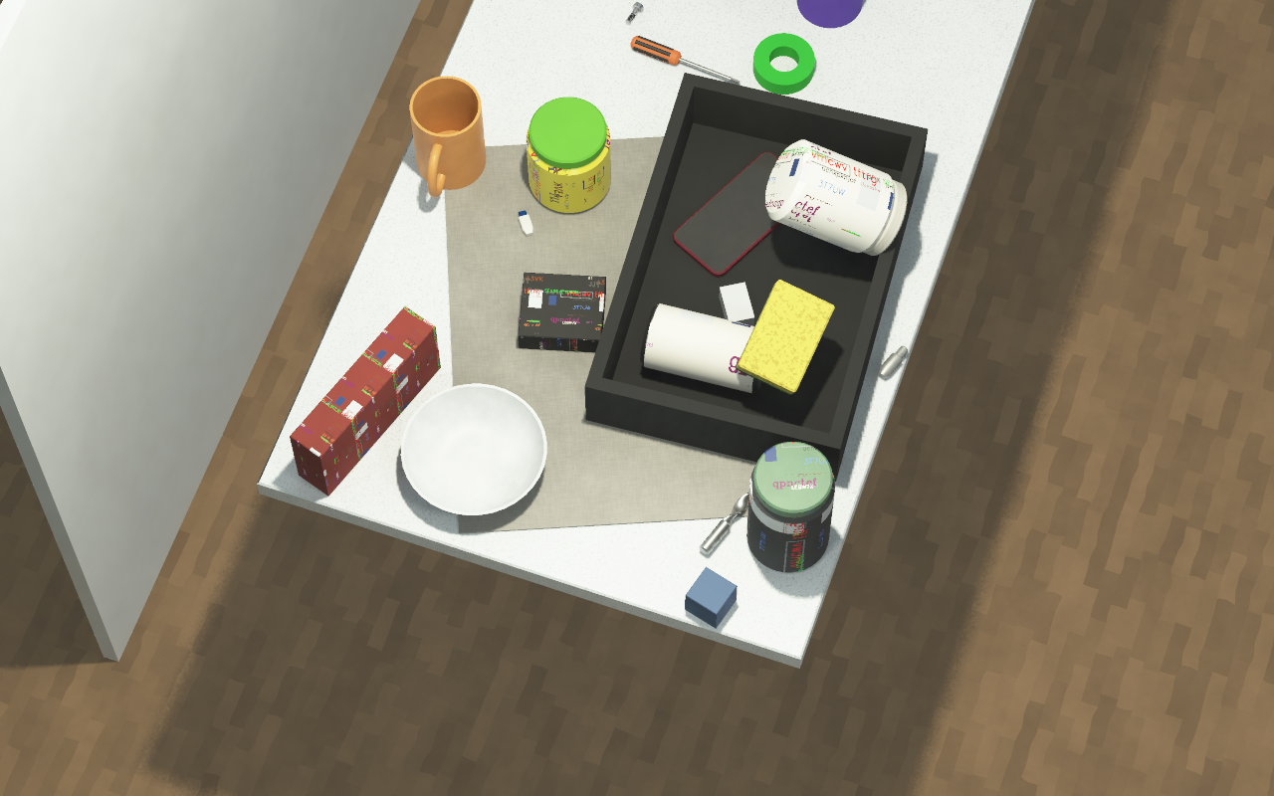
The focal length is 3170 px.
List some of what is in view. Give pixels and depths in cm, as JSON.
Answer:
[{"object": "screwdriver", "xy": [669, 55], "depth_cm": 338.2}]

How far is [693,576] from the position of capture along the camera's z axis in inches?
123.15

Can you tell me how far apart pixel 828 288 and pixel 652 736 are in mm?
734

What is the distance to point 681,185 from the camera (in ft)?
10.90

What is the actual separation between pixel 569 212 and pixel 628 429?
0.26 meters

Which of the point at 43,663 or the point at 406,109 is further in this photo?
the point at 406,109

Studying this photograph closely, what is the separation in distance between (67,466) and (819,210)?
2.853ft

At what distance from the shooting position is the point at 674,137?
3264 millimetres

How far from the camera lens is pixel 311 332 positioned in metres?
4.00

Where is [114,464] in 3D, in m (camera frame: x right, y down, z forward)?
(-0.586, 0.074, 3.557)

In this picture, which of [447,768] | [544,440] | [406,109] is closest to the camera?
[544,440]

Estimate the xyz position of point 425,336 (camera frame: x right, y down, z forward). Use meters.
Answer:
(-0.210, -0.061, 3.146)

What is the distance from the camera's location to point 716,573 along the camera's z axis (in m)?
3.09

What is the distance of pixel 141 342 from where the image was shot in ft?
11.54

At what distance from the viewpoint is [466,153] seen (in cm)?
327.0

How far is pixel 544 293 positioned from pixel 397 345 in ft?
0.59

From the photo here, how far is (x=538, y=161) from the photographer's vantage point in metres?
3.24
